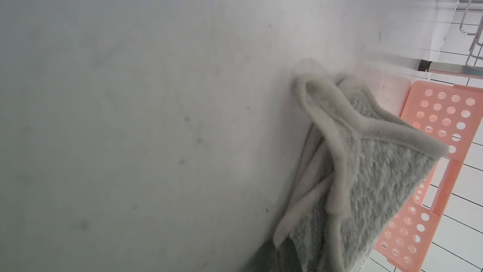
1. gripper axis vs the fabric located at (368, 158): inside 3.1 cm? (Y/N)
N
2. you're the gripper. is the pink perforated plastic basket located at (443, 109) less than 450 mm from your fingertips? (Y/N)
Y
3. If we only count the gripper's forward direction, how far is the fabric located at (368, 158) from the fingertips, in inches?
0.8
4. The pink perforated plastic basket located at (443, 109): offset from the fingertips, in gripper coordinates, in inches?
right: 8.8; down: 1.0; forward: 7.5
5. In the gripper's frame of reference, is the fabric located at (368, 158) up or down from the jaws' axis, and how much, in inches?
up: 1.1
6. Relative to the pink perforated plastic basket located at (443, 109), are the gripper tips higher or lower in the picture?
lower
